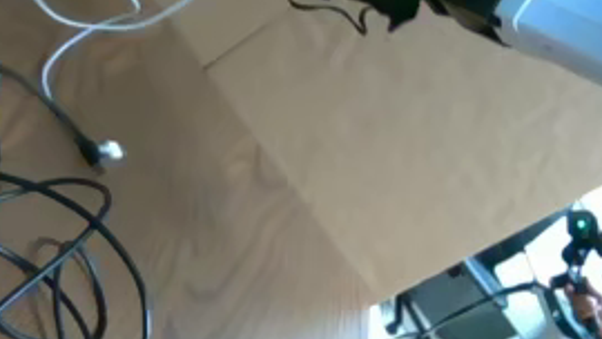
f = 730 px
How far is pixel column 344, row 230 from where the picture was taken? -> ~103.6 centimetres
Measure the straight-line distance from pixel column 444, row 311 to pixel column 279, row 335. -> ~296.6 centimetres
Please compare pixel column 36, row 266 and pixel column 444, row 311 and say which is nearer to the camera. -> pixel column 36, row 266
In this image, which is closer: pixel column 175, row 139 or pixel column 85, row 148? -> pixel column 85, row 148
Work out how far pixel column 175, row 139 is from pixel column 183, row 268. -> ~17.9 centimetres
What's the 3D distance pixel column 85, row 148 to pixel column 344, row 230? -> ~51.5 centimetres
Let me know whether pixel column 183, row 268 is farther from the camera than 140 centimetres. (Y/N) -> N
